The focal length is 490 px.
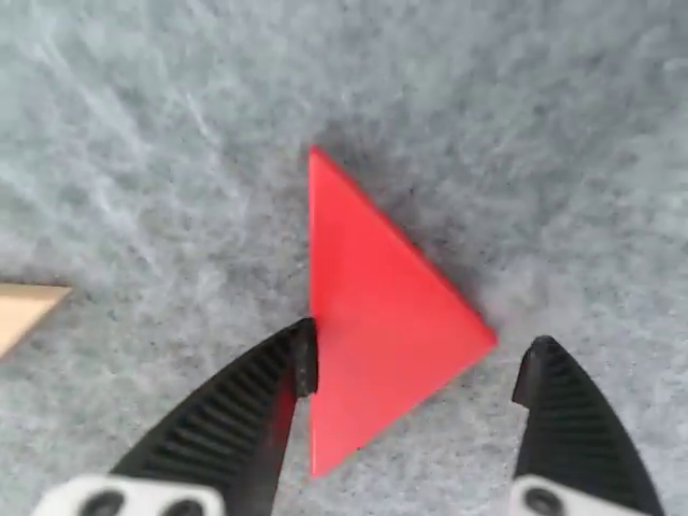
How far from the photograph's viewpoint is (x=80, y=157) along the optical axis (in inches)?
4.70

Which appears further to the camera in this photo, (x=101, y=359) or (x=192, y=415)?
(x=101, y=359)

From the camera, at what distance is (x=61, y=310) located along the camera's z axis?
13.6 cm

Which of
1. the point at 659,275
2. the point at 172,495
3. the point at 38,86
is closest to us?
the point at 172,495

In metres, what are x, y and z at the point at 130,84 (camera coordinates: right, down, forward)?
(-0.048, -0.039, 0.113)

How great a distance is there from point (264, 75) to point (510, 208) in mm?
71

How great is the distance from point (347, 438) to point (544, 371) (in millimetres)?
64

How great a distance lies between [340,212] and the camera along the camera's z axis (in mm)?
121

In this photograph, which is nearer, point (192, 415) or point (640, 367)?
point (192, 415)

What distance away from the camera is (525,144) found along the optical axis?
123mm

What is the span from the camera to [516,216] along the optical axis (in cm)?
13.1

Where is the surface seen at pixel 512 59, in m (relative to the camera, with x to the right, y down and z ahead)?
(0.040, -0.045, 0.114)

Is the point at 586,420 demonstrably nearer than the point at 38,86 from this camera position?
Yes

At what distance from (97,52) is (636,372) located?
0.17 meters

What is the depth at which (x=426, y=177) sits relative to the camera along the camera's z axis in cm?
12.5

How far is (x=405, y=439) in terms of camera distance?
0.520ft

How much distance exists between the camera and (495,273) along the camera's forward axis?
137mm

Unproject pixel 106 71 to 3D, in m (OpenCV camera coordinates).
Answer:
(-0.053, -0.041, 0.112)

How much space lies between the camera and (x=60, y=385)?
144mm

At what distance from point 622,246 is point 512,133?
0.151 ft

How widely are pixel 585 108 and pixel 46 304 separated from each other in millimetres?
147

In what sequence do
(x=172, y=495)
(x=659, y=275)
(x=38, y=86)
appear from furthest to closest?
(x=659, y=275) > (x=38, y=86) > (x=172, y=495)

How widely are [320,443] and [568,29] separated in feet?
0.41
